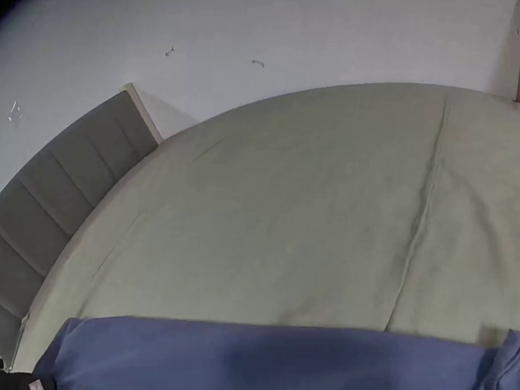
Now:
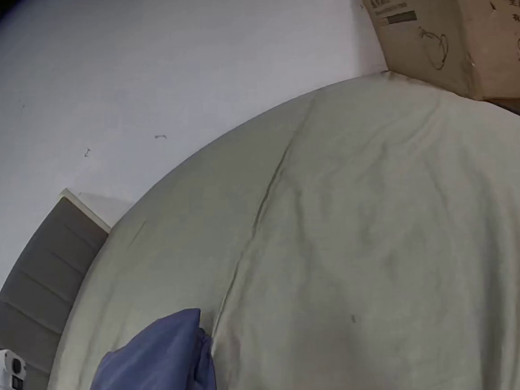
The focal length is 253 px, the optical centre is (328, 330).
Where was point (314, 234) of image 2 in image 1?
[513, 274]
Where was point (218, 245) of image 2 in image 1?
[359, 215]
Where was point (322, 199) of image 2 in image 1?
[511, 230]
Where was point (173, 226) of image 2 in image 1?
[266, 160]
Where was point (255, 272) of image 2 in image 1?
[436, 287]
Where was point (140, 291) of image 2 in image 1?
[204, 226]
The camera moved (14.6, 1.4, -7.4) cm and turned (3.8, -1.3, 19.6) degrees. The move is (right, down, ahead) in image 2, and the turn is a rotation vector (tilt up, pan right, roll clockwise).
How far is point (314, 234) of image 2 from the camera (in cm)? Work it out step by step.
Same point in image 1: (513, 274)
Lens distortion: too large to triangulate
Depth by eye ≈ 24.3 cm
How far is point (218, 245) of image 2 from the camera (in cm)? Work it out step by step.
Same point in image 1: (359, 215)
Lens distortion: too large to triangulate
Depth by eye ≈ 30.7 cm
